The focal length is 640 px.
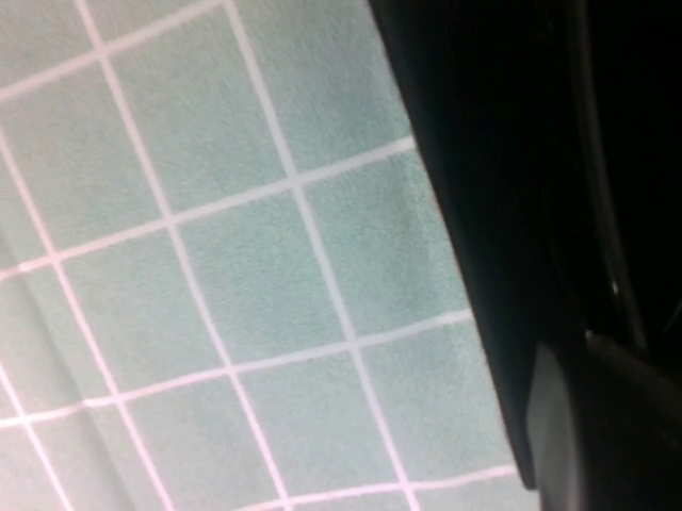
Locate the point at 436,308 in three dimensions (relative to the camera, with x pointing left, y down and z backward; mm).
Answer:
(-27, 11, -176)

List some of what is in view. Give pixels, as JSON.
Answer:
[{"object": "black case wall", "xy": [480, 213]}]

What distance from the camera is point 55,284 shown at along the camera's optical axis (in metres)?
0.202

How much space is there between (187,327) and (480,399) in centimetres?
8.9

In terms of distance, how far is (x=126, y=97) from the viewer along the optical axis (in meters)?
0.178

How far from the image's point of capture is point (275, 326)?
0.620ft

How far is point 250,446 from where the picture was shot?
0.204 m

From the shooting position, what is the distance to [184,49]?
0.171m

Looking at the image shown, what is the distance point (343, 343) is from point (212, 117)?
72mm

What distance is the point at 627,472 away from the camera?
0.230ft

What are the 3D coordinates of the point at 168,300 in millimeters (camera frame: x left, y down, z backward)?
(51, 9, -194)

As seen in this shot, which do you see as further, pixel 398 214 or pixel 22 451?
pixel 22 451

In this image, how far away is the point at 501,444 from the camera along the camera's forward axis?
0.604ft

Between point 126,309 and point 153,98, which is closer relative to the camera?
point 153,98

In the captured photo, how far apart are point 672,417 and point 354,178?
102 millimetres

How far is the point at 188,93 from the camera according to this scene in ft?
0.570

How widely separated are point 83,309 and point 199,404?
0.153 feet
